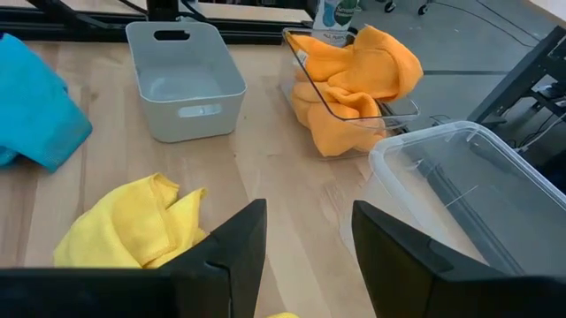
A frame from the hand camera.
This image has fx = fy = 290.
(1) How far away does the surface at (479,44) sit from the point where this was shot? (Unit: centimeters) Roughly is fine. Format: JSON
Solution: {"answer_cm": 321}
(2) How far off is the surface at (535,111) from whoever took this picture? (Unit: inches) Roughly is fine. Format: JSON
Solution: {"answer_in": 92}
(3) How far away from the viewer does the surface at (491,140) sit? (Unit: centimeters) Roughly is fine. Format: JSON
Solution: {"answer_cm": 32}
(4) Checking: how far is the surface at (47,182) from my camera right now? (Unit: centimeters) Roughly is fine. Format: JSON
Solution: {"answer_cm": 33}
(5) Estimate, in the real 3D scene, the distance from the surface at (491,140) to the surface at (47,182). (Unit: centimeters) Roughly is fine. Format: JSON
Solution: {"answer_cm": 51}
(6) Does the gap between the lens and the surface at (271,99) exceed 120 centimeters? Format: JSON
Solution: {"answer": false}
